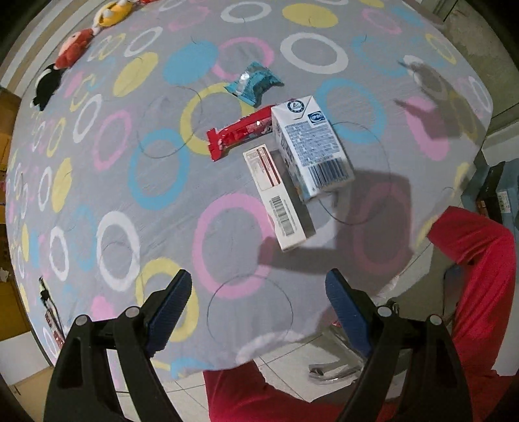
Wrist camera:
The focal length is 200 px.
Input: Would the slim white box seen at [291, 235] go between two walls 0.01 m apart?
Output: nope
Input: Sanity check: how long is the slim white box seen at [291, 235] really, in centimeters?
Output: 9.9 cm
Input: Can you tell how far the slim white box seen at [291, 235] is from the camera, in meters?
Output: 0.172 m
